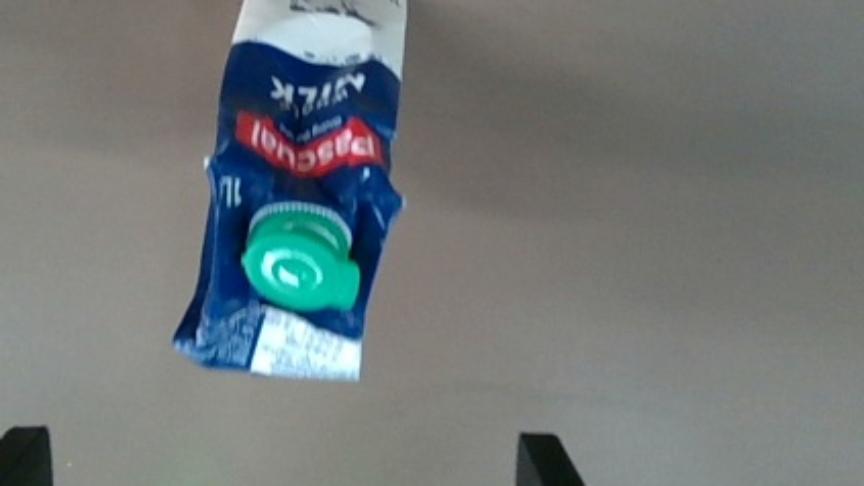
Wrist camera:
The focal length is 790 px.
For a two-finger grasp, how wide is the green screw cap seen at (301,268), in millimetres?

about 30mm

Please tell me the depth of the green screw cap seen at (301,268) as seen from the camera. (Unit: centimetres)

about 23.2cm

